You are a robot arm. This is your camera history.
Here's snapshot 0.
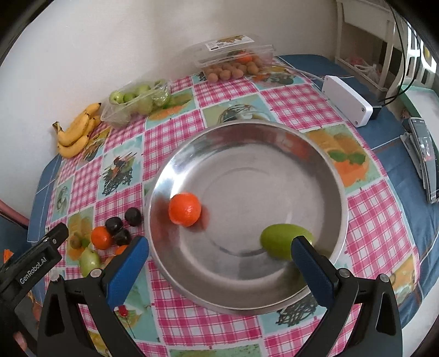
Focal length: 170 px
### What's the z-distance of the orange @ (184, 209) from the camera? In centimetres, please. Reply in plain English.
Its depth is about 17.8 cm.

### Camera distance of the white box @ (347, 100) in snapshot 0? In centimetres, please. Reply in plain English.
It's about 20.2 cm away.

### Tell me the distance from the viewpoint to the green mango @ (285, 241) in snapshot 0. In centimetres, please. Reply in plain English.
The depth is 14.3 cm.

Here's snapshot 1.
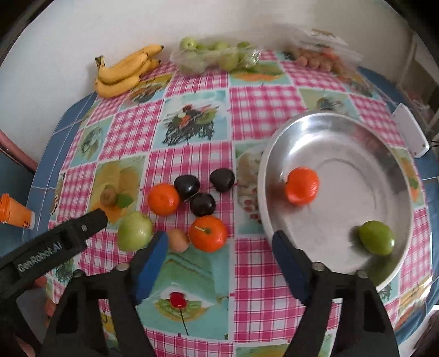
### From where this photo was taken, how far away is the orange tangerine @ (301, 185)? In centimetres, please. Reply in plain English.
Approximately 14.7 cm.

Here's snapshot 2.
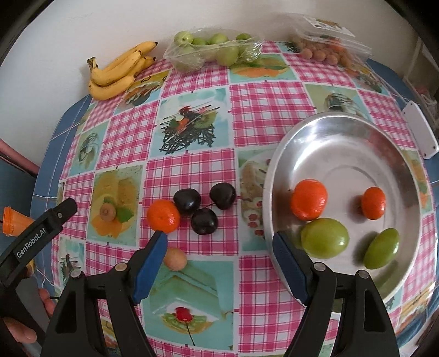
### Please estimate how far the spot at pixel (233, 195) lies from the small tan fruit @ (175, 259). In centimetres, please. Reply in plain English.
My estimate is 8.5 cm.

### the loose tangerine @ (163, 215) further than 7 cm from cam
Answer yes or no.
yes

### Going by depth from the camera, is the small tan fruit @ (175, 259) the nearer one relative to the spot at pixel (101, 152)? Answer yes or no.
yes

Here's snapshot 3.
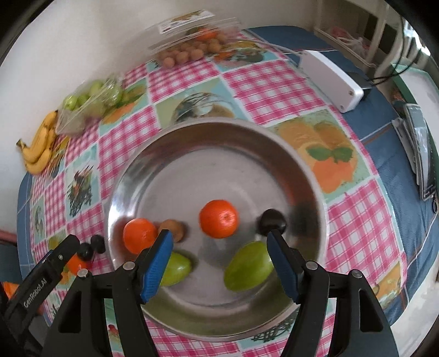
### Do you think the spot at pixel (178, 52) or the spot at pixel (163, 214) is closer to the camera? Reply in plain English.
The nearer one is the spot at pixel (163, 214).

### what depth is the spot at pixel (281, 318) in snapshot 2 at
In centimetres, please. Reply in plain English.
Estimated at 12.8 cm.

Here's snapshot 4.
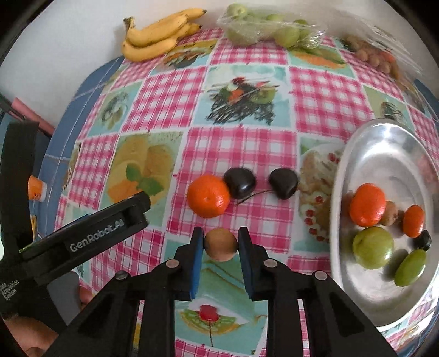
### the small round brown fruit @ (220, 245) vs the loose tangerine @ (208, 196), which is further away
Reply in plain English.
That's the loose tangerine.

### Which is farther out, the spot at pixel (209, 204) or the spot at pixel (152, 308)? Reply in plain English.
The spot at pixel (209, 204) is more distant.

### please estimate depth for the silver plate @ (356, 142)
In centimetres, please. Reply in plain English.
Maybe 11.5 cm.

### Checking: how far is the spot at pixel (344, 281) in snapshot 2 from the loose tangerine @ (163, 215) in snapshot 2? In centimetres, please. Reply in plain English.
Close to 15.8 cm.

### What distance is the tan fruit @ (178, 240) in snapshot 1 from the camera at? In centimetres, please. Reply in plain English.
15.9 cm or so.

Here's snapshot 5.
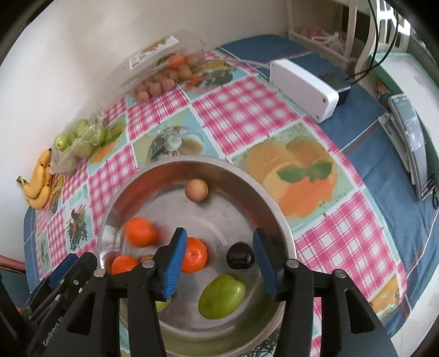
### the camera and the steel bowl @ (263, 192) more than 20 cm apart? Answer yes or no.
no

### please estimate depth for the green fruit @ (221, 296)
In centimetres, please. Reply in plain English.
Looks like 12.9 cm.

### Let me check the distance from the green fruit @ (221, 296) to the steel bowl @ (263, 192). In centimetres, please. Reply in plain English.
10.4 cm

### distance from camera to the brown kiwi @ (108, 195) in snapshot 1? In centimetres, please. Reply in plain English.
19.4 cm or so.

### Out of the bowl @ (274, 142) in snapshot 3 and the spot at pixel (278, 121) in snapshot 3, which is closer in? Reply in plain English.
I'd say the bowl @ (274, 142) in snapshot 3.

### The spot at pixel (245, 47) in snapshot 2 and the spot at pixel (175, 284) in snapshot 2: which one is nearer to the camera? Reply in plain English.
It's the spot at pixel (175, 284) in snapshot 2.

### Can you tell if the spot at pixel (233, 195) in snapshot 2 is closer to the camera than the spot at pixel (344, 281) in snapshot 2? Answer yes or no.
no

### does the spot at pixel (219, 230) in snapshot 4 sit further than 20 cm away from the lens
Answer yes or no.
no

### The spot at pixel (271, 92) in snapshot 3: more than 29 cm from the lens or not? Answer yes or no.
no

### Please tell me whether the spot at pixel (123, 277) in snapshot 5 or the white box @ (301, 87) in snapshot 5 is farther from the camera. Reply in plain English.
That's the white box @ (301, 87) in snapshot 5.

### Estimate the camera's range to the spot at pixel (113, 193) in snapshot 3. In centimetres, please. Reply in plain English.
It's roughly 17.4 cm from the lens.

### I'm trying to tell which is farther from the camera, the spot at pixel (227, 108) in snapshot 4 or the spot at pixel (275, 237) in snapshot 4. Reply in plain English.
It would be the spot at pixel (227, 108) in snapshot 4.

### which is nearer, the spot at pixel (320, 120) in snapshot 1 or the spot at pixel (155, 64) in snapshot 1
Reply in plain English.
That would be the spot at pixel (320, 120) in snapshot 1.

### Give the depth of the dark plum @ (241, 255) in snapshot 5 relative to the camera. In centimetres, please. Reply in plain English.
I'd say 15.0 cm.

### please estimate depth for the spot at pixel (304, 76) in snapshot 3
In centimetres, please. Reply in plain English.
Estimated at 21.4 cm.

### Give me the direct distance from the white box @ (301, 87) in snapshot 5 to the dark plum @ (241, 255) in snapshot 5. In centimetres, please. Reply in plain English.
~22.7 cm

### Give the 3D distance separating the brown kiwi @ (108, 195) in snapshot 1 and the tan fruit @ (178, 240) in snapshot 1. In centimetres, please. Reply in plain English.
I'd say 12.4 cm.

